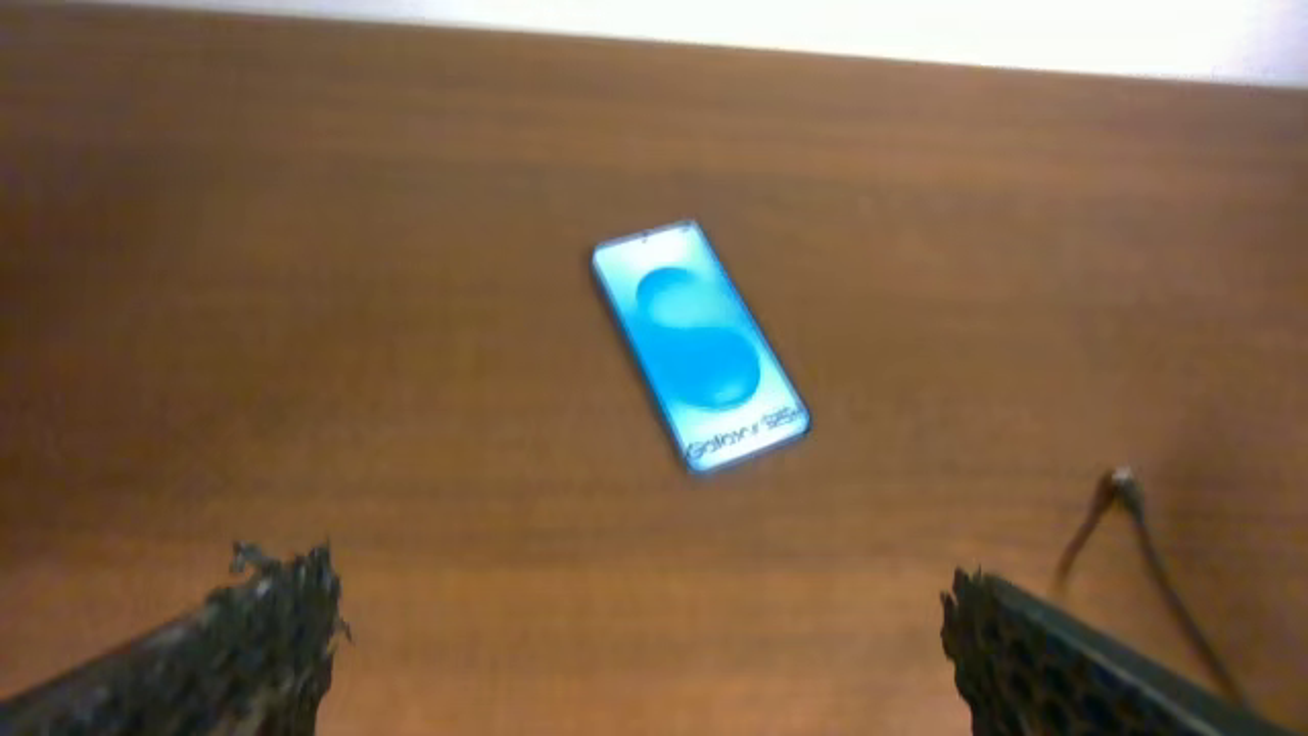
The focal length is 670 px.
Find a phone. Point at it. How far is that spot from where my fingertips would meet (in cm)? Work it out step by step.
Where the fingertips would meet: at (648, 604), depth ≈ 9.5 cm
Phone: at (732, 409), depth ≈ 36.5 cm
Ahead = object depth - fingertip depth = 36.5 - 9.5 = 27.0 cm
Right of the fingertips ≈ 4.3 cm
Down from the fingertips ≈ -1.1 cm
Total distance = sqrt(ahead^2 + right^2 + down^2) = sqrt(27.0^2 + 4.3^2 + (-1.1)^2) = 27.4 cm
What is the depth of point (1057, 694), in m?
0.074
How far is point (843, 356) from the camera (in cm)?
40.1
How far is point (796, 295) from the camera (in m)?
0.422
